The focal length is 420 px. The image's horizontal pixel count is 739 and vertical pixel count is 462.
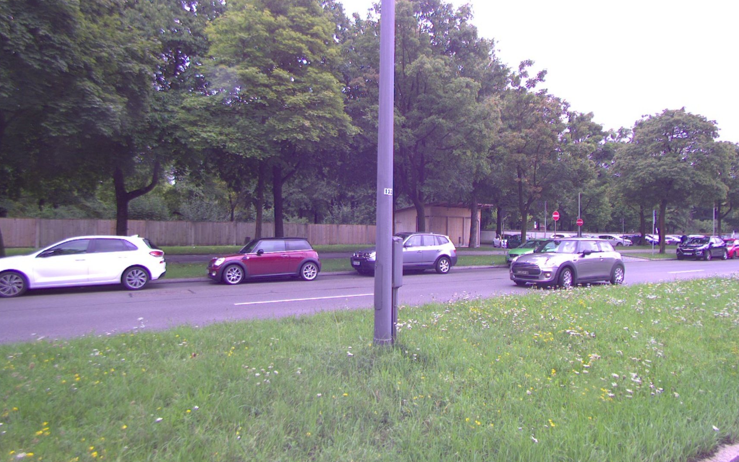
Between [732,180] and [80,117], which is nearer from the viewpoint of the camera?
[80,117]

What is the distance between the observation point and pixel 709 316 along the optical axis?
5.97m

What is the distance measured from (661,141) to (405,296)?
3259cm

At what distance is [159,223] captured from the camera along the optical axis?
1229 inches

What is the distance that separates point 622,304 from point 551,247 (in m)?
5.76

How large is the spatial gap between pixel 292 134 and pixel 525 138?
1614cm

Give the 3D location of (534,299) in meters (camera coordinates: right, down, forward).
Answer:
(2.90, 1.15, 7.41)

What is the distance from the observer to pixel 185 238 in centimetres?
3210

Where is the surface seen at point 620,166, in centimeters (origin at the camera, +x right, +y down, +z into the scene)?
(1999, -490, 3331)

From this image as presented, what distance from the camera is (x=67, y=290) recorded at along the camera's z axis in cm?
1083

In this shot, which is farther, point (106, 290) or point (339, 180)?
point (339, 180)

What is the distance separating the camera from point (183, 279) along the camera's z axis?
13.5 metres

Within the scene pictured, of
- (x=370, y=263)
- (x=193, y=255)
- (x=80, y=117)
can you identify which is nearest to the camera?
(x=370, y=263)

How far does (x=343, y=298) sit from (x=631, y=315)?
5.49 meters

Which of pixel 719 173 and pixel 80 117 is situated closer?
pixel 80 117

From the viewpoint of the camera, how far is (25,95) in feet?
35.9

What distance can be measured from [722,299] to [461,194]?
2431cm

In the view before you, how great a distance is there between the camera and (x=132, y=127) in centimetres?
1640

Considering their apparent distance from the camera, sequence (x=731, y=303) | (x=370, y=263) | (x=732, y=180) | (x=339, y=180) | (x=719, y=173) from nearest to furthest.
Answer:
(x=370, y=263) → (x=731, y=303) → (x=339, y=180) → (x=719, y=173) → (x=732, y=180)

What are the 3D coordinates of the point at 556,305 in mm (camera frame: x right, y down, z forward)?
(3039, 1163, 6842)

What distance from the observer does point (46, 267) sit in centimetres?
1070

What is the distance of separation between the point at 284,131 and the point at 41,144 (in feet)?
39.2

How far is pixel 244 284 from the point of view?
12000 mm
